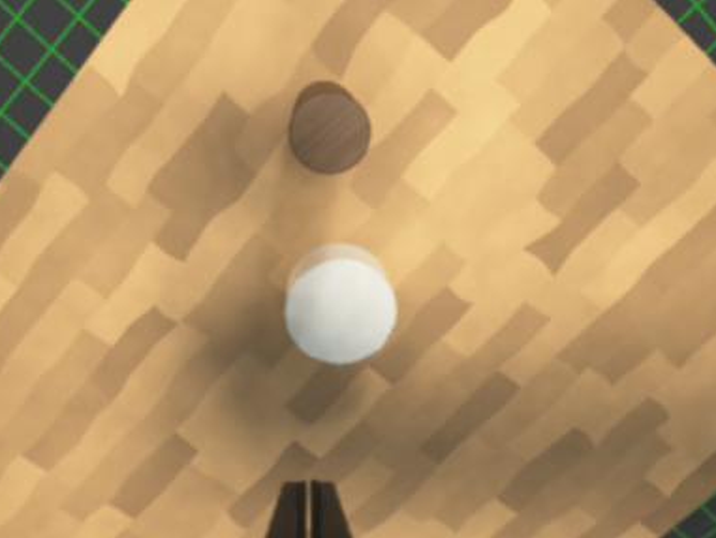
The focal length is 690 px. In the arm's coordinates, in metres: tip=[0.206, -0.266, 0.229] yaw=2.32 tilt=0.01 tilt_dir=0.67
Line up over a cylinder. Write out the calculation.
Cylinder: pixel (339, 303)
Where the gripper would land: (308, 239)
Gap right in the image ≈ 0.014 m
Gap up in the image ≈ -0.022 m
Image right, in the arm's axes = (cos(yaw), sin(yaw)) = (cos(2.32), sin(2.32)) = (-0.681, 0.732)
Image up, in the arm's axes = (-sin(yaw), cos(yaw)) = (-0.732, -0.681)
Move = gap right × image right + gap up × image up = 0.014 × (-0.681, 0.732) + (-0.022) × (-0.732, -0.681) = (0.007, 0.025) m
New position = tip + move = (0.206, -0.266) + (0.007, 0.025) = (0.213, -0.241) m
Distance to move = √(0.007² + 0.025²) = 0.026 m
Lined up before moving (within 0.02 m)? 0.026 ≥ 0.02, so no
